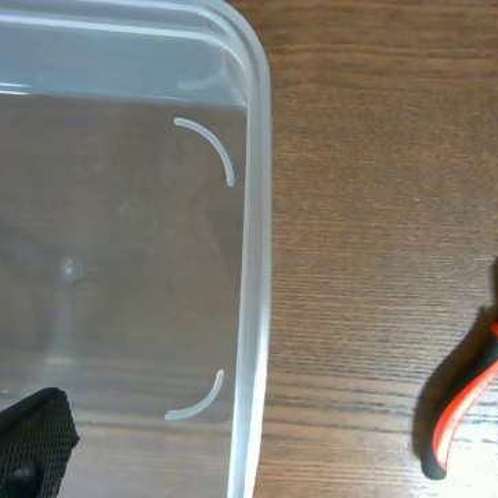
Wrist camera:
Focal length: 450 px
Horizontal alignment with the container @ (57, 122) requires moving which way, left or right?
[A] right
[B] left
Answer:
[B]
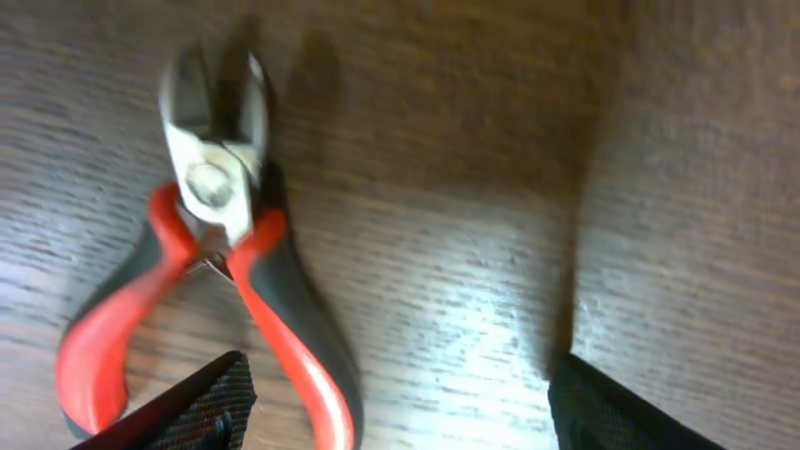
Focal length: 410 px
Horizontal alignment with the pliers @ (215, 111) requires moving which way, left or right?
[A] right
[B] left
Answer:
[B]
